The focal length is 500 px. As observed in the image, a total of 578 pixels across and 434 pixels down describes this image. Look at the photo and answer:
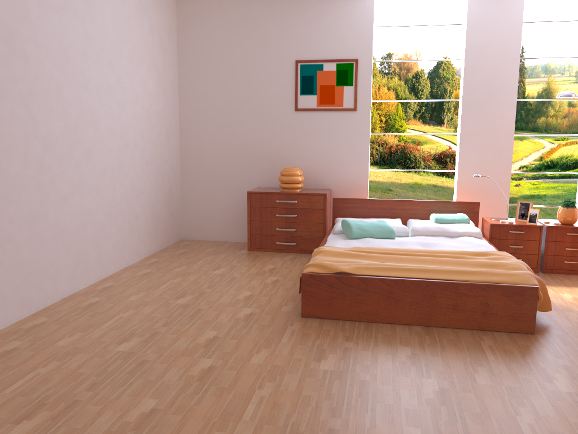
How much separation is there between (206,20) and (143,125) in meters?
1.45

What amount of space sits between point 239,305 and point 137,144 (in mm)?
2002

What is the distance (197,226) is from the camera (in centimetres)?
569

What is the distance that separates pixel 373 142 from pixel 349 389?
5280 millimetres

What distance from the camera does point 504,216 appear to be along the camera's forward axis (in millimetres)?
5061

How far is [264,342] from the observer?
2.87 m

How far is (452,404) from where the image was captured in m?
2.21

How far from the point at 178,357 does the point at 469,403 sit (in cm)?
146

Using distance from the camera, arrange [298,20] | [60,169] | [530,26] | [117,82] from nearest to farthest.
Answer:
[60,169], [117,82], [298,20], [530,26]

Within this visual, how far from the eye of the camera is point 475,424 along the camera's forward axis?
2.06m

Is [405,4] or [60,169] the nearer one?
[60,169]

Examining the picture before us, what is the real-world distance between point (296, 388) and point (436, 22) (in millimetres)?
6002

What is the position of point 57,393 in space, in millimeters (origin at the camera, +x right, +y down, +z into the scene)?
(-1054, 803, 2278)

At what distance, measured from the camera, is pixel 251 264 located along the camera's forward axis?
4622mm

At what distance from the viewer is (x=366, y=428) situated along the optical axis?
202cm

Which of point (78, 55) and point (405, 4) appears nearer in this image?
point (78, 55)

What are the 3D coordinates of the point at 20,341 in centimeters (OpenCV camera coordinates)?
(-153, 71, 286)

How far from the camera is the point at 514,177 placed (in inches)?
269

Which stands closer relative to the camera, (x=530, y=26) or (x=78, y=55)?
(x=78, y=55)

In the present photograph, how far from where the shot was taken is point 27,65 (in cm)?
317

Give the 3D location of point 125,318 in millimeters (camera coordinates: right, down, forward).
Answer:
(-1054, 654, 3229)

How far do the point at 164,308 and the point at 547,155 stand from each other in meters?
5.53

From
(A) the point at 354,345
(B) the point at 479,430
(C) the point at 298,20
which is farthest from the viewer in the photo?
(C) the point at 298,20
